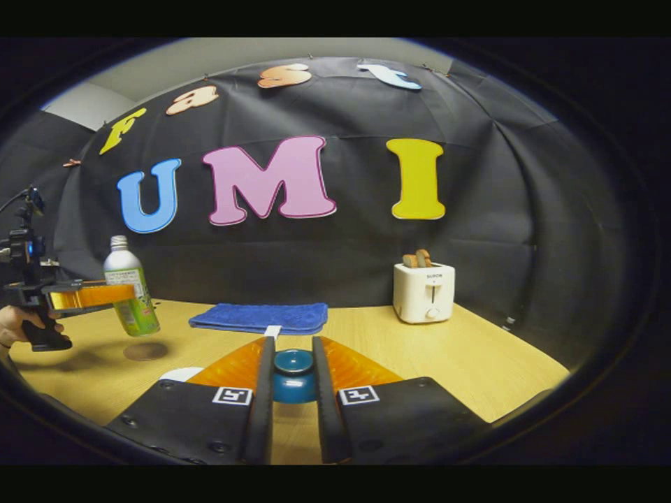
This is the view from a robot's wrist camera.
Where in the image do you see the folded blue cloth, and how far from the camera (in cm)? <259, 317>, 45.5 centimeters
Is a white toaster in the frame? Yes.
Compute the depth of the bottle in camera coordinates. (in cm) Approx. 17.6 centimeters.
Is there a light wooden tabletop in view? Yes.
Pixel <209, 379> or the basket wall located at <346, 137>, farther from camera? I don't see any basket wall in this image.
